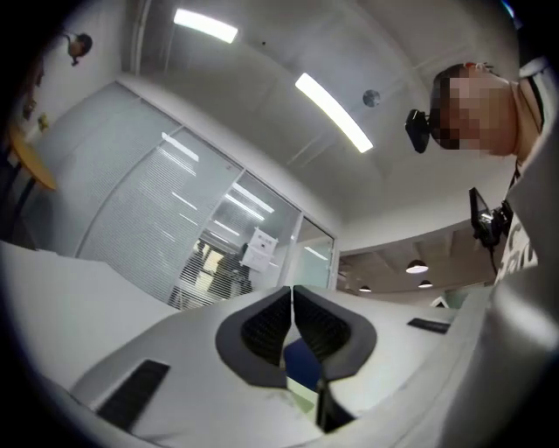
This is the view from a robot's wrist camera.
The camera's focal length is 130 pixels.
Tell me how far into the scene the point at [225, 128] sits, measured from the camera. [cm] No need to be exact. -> 165 cm.
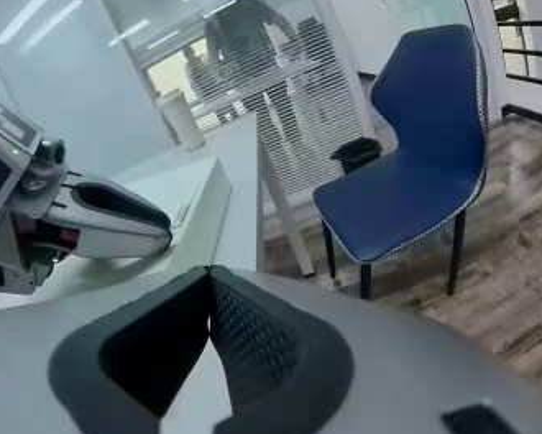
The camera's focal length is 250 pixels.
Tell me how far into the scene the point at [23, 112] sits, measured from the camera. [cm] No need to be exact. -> 112 cm.
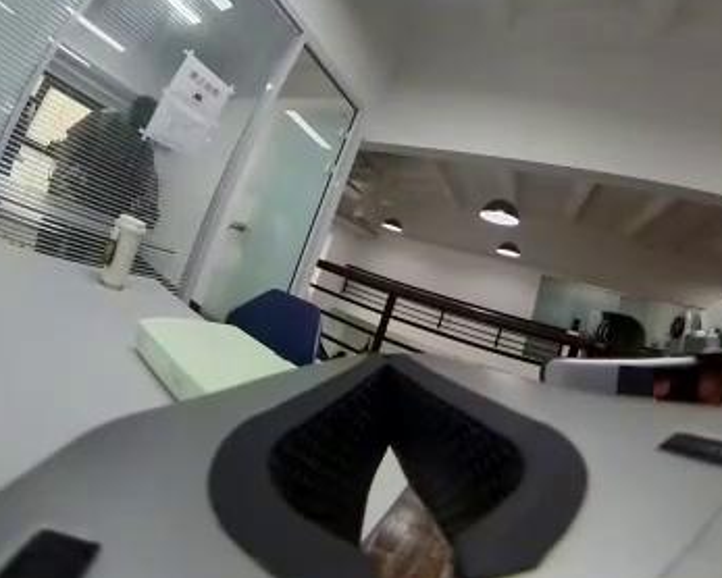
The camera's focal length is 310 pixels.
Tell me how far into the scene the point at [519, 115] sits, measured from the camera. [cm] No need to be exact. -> 198 cm.
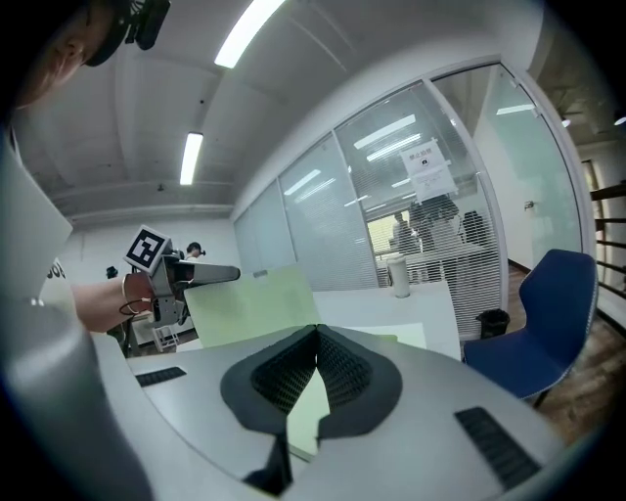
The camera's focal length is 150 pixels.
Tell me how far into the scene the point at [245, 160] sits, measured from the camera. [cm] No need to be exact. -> 264 cm.
